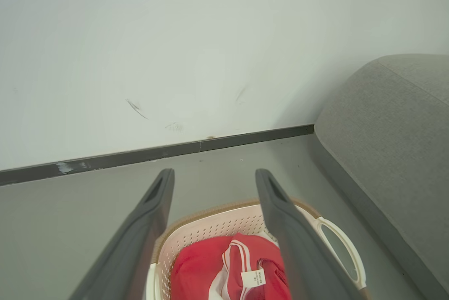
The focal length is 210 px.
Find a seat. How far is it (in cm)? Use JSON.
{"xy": [412, 147], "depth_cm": 34.7}
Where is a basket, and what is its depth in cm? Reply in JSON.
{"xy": [210, 225], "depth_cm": 34.7}
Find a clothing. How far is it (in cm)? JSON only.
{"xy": [198, 273], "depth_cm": 30.4}
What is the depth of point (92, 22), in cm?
31.3
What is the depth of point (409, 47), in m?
0.554
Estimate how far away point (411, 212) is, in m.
0.355
